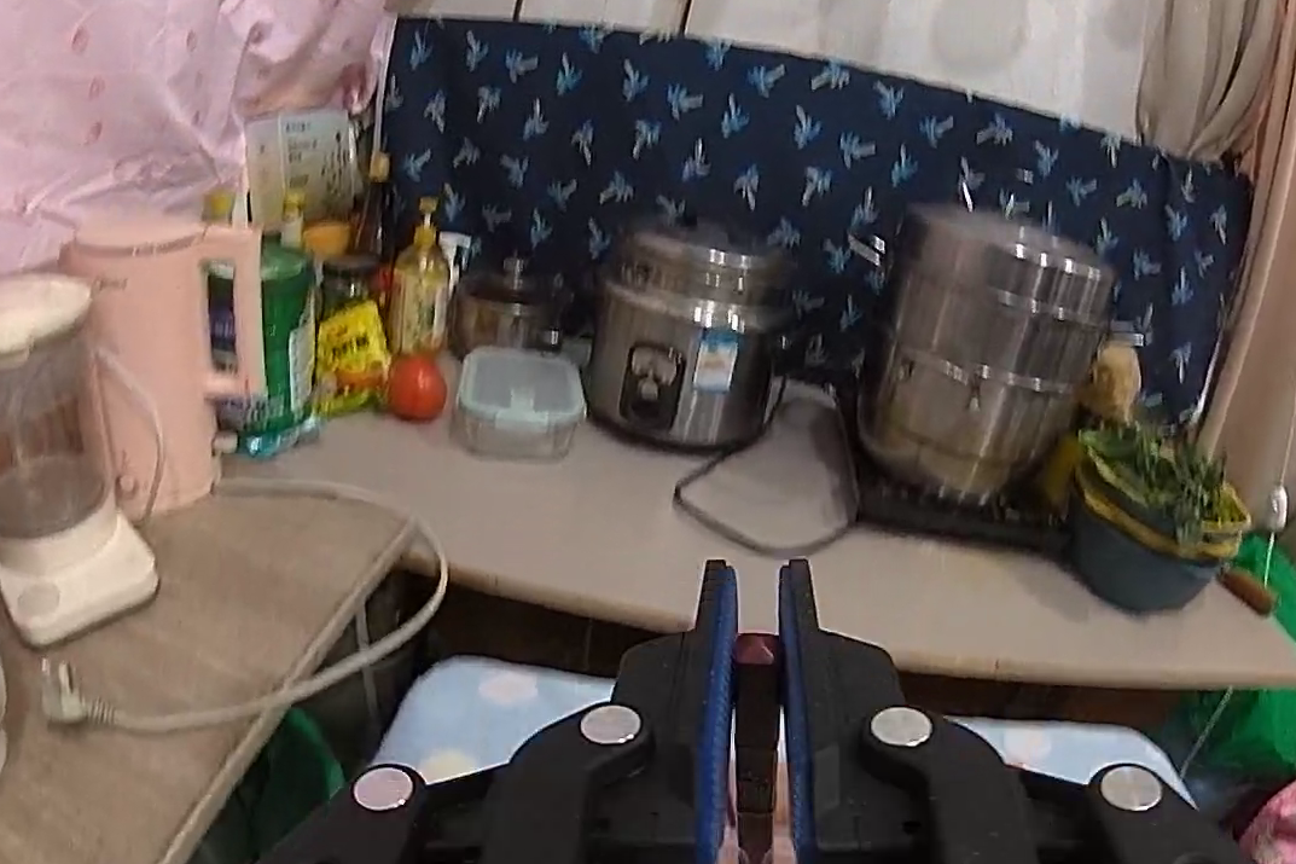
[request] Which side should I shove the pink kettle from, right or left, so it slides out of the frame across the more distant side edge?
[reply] left
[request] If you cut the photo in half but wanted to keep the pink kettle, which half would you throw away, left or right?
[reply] right
